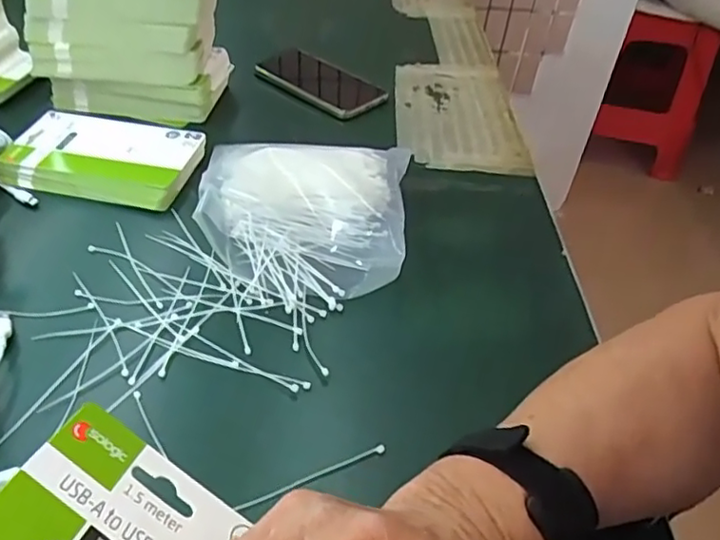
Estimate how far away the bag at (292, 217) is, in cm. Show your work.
Edges: (193, 218), (404, 218)
Actual size ≈ 18.2 cm
Apparent size = 404 - 193 = 211 px
Focal length ≈ 630 px
Depth = focal length * actual size / apparent size = 630 * 18.2 / 211 = 54.3 cm
